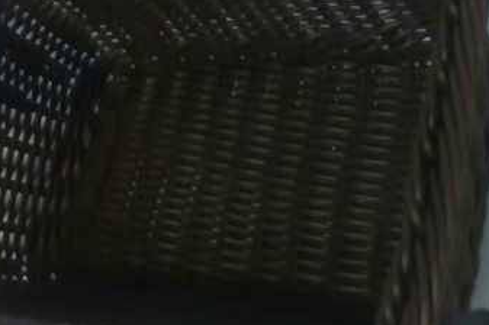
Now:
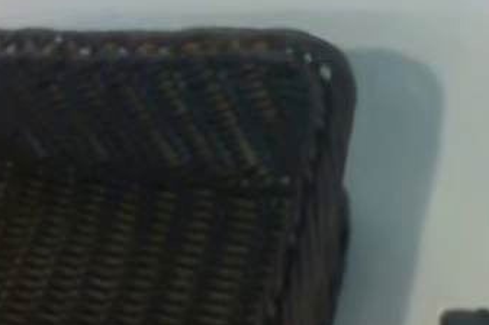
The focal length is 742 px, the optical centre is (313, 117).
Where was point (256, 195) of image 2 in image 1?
[399, 61]
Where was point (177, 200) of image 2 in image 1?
[319, 76]
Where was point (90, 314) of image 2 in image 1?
[247, 191]
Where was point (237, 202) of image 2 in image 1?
[380, 71]
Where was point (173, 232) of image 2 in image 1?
[318, 107]
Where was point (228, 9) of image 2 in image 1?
out of view
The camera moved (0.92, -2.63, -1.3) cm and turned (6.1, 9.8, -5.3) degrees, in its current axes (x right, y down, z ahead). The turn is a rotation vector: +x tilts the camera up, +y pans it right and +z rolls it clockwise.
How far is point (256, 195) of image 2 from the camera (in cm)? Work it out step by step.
Match in image 1: (399, 61)
Lens distortion: small
With the camera's turn undone = (399, 61) rotated by (-6.1, -9.8, 5.3) degrees = (273, 143)
Parallax in y = 143 - 195 = -52 px
Pixels from centre = 143 - 117 = 26 px
Depth = (focal length × move down - pixels from centre × move ahead) / parallax = (742 × (-2.63) - 26 × (-1.3)) / (-52) = (-1951.46 - (-33.8)) / (-52) = -1917.66 / (-52) = 36.9 cm
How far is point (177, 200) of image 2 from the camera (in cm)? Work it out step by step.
Match in image 1: (319, 76)
Lens distortion: small
With the camera's turn undone = (319, 76) rotated by (-6.1, -9.8, 5.3) degrees = (191, 150)
Parallax in y = 150 - 200 = -50 px
Pixels from centre = 150 - 117 = 33 px
Depth = (focal length × move down - pixels from centre × move ahead) / parallax = (742 × (-2.63) - 33 × (-1.3)) / (-50) = (-1951.46 - (-42.9)) / (-50) = -1908.56 / (-50) = 38.2 cm
